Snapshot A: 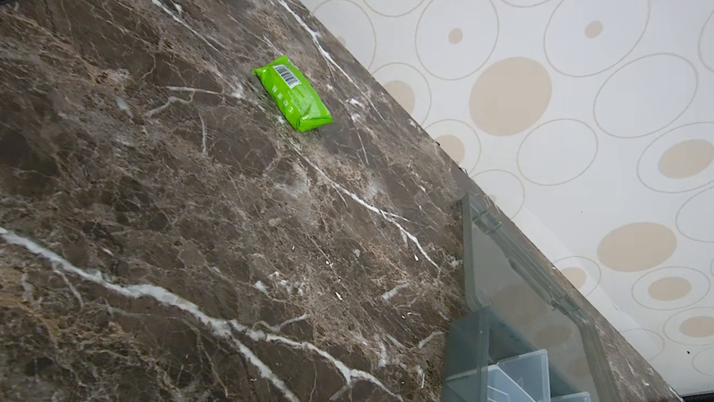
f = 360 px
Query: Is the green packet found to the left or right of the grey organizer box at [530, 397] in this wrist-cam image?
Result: Left
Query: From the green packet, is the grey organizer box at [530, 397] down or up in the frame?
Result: Down
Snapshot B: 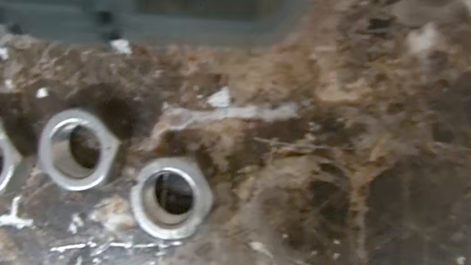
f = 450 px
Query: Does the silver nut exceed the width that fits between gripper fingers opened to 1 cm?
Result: Yes
